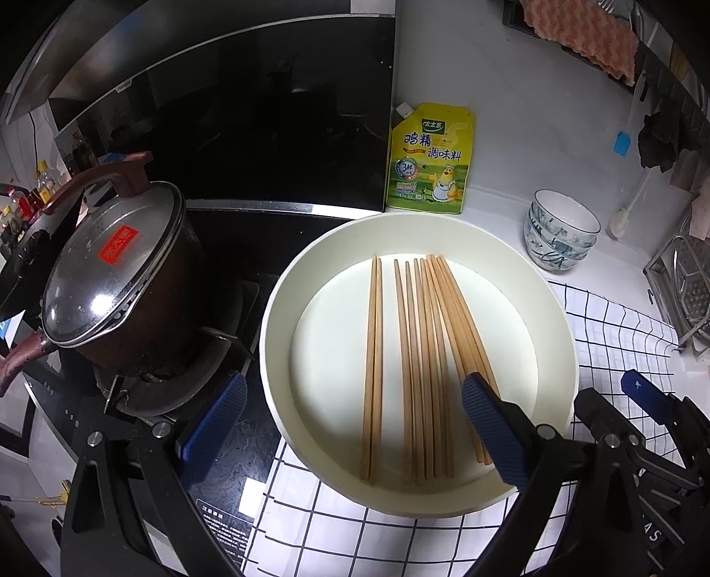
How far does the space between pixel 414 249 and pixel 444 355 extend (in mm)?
134

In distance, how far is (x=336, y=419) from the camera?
22.1 cm

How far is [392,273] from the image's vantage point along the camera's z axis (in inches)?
12.26

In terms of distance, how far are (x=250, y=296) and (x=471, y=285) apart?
26.6cm

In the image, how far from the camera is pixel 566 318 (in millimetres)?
214

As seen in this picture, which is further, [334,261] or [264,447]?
[334,261]

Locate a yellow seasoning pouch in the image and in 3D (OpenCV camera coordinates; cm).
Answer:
(428, 160), at (11.2, -20.8, 36.4)

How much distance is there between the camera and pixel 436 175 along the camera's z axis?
14.78 inches

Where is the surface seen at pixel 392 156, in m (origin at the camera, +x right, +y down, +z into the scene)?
(0.057, -0.213, 0.367)

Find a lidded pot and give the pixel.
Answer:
[116,284]

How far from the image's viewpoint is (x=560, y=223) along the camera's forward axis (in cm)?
27.3

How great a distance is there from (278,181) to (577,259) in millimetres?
467

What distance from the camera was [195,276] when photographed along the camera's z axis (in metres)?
0.226

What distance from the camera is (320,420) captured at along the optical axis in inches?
8.67

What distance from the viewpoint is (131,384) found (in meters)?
0.221

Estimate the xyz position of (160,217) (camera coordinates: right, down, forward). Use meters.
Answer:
(-0.157, -0.065, 0.172)

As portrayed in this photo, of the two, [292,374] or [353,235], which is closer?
[292,374]

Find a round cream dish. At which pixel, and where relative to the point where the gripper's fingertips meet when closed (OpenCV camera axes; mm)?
[557, 320], offset (210, -12, 93)

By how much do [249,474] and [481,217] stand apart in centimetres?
49.0

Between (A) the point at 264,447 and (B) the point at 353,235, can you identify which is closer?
(A) the point at 264,447
